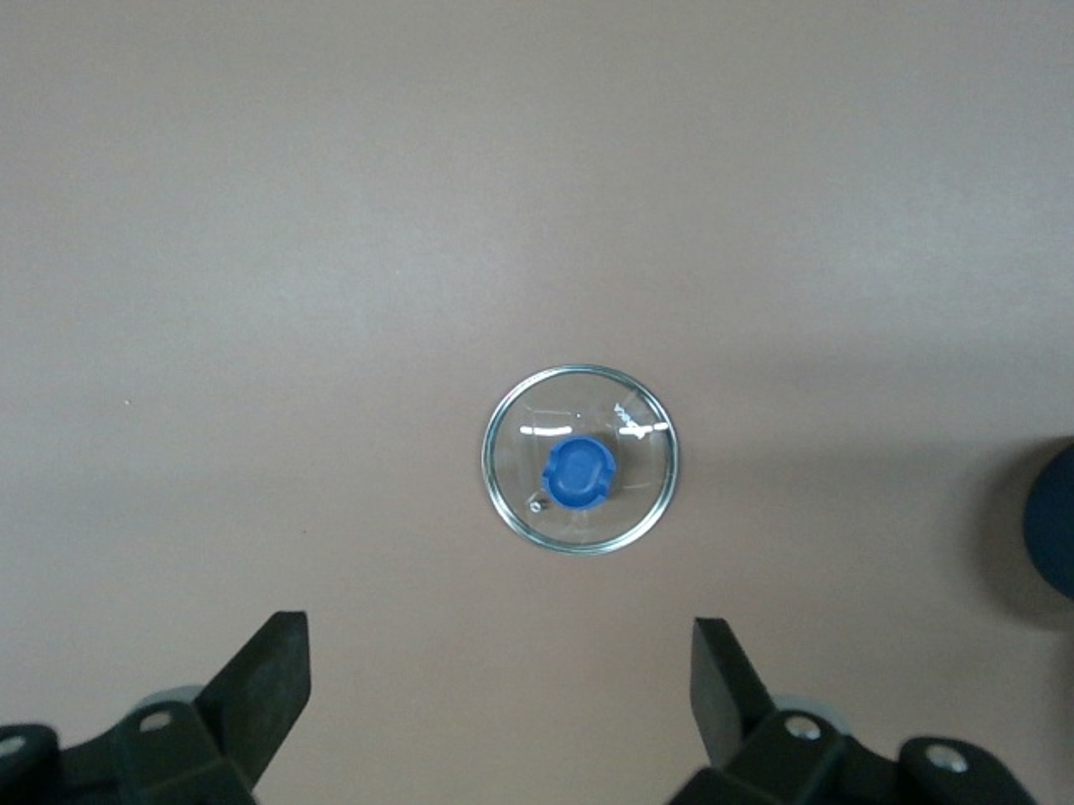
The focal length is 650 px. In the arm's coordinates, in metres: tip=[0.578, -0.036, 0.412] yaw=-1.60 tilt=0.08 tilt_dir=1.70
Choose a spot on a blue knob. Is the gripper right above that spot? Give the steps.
Blue knob: at (579, 470)
Where the gripper would land: (565, 441)
Gap right in the picture ≈ 0.011 m
Gap up in the picture ≈ -0.023 m
Picture right, in the arm's axes = (cos(yaw), sin(yaw)) = (cos(-1.60), sin(-1.60)) = (-0.029, -1.000)
Picture up, in the arm's axes = (-sin(yaw), cos(yaw)) = (1.000, -0.029)
Move = gap right × picture right + gap up × picture up = 0.011 × (-0.029, -1.000) + (-0.023) × (1.000, -0.029) = (-0.023, -0.010) m
Goal = tip + move = (0.578, -0.036) + (-0.023, -0.010) = (0.555, -0.046) m
Distance to move = √((-0.023)² + (-0.010)²) = 0.025 m
Lined up (within 0.02 m)? 0.025 ≥ 0.02, so no
